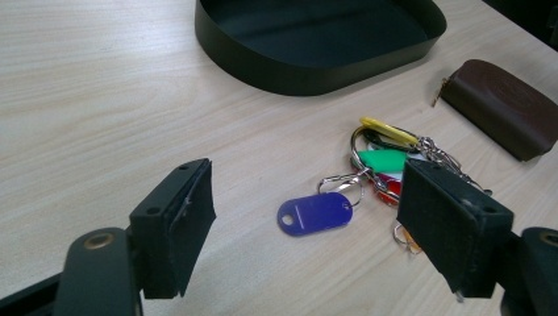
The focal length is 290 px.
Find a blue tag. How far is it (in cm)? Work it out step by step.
Location: (311, 213)
Edge pixels: (311, 197), (318, 230)
Size in the image = sqrt((318 - 311)^2 + (230 - 197)^2) = 34 px
Real size: about 2.0 cm
Depth = focal length * real size / size in the image = 290 * 2.0 / 34 = 17.1 cm
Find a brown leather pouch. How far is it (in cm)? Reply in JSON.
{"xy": [513, 113], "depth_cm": 25.2}
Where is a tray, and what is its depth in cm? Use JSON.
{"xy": [300, 48], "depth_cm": 26.4}
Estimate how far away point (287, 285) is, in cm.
14.6
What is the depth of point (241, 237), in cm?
15.3
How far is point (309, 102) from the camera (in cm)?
22.8
